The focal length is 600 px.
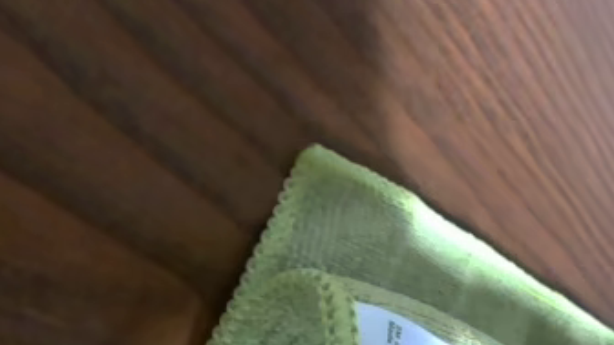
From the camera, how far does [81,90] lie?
0.095 meters

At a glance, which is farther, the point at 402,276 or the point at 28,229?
the point at 402,276

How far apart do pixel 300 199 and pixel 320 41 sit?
0.110 ft

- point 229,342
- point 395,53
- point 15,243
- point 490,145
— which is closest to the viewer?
point 15,243

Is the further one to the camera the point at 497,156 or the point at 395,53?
the point at 497,156

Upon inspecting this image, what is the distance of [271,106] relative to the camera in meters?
0.120

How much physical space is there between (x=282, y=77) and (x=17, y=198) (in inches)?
2.12

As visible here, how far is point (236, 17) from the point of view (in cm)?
11.2

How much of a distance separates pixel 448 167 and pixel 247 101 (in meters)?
0.069

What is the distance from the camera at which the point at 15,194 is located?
0.299 feet

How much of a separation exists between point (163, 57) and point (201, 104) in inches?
0.43

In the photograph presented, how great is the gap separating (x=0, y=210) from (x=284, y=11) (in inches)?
2.46

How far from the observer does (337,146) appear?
0.438ft

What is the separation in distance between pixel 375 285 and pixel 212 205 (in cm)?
5.1

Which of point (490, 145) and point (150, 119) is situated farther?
point (490, 145)

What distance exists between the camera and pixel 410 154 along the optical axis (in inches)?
5.94

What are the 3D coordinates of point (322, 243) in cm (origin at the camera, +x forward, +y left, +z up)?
(13.3, -0.4, -1.6)

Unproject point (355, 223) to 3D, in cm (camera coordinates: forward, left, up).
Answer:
(13.9, -1.1, -1.2)

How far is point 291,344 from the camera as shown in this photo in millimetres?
118

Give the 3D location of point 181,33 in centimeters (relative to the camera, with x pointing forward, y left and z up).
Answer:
(10.5, 2.2, 2.4)

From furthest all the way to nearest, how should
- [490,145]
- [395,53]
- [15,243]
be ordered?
[490,145] → [395,53] → [15,243]

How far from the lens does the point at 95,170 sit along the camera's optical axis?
99 mm

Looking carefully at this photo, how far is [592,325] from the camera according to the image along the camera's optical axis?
0.235 meters
